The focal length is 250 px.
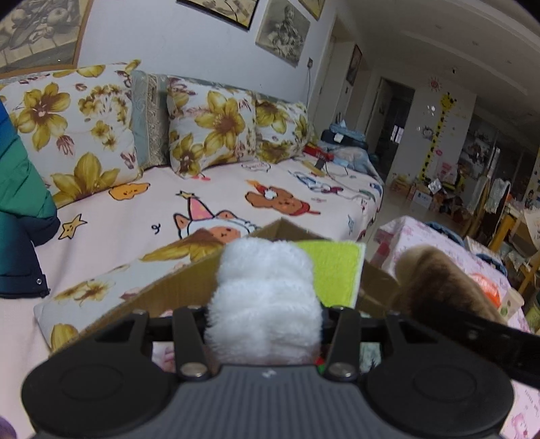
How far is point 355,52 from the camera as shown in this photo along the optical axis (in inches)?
87.09

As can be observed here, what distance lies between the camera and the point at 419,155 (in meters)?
3.14

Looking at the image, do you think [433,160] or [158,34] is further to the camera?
[433,160]

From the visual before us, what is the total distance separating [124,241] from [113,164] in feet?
0.86

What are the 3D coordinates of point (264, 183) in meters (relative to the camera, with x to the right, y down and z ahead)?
(-0.013, -0.209, 0.953)

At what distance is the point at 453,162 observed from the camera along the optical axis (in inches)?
112.96

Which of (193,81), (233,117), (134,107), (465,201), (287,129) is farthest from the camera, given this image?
(465,201)

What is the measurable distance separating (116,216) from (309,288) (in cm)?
53.2

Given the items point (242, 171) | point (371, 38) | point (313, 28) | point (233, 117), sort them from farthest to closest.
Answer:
point (371, 38) > point (313, 28) > point (242, 171) > point (233, 117)

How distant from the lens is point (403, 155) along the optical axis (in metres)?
3.30

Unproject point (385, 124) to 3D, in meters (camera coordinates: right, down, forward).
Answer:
(2.011, -1.930, 3.651)

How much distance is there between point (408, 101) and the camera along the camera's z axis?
3.25 m

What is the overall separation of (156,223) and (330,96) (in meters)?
2.63

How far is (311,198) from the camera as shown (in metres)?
0.97

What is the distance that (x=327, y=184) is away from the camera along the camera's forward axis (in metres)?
1.20

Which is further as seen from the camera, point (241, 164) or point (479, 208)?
point (479, 208)

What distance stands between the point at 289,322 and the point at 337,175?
146.0cm

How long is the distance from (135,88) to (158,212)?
47.3 cm

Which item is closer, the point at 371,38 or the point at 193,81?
the point at 193,81

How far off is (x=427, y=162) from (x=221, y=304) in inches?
158.18

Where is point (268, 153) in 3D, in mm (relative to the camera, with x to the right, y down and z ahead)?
(3, -415, 1202)

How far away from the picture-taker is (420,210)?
9.969ft

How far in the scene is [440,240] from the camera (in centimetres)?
75.4
